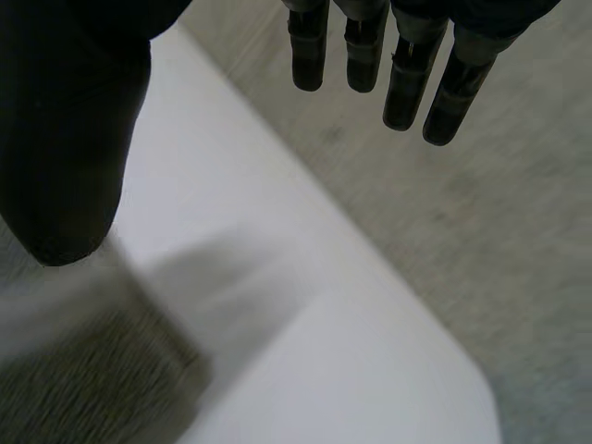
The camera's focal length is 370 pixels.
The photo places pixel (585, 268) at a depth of 47.1 cm.
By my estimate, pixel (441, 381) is 43.1 cm from the camera.
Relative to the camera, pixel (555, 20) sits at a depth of 43.6 cm.
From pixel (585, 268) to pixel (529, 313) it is 9.1 cm.
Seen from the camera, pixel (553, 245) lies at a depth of 48.0 cm.
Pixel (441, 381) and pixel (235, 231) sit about 30.5 cm from each other.
